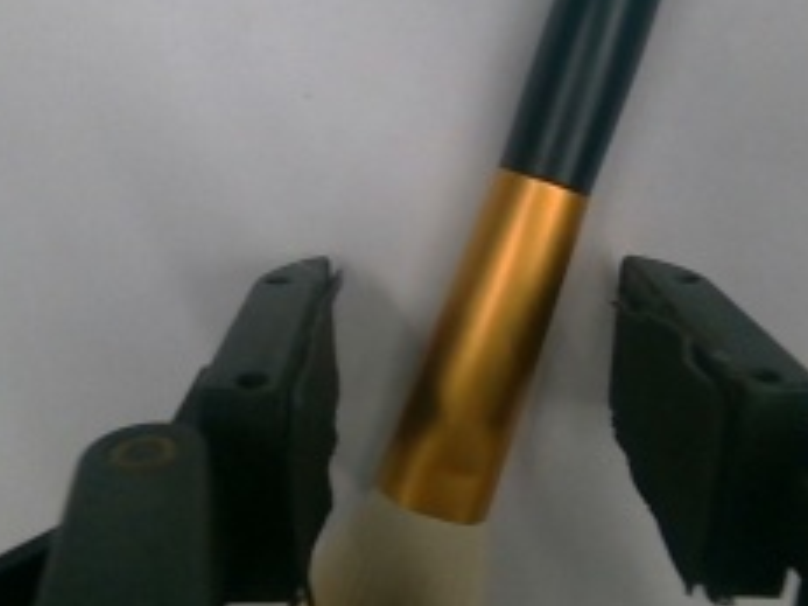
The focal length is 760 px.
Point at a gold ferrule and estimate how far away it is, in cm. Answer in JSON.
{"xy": [459, 411], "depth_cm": 9.9}
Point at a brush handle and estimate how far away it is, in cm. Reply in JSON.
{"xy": [585, 64], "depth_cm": 9.5}
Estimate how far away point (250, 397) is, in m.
0.066
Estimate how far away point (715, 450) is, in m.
0.069
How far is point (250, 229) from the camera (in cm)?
10.6
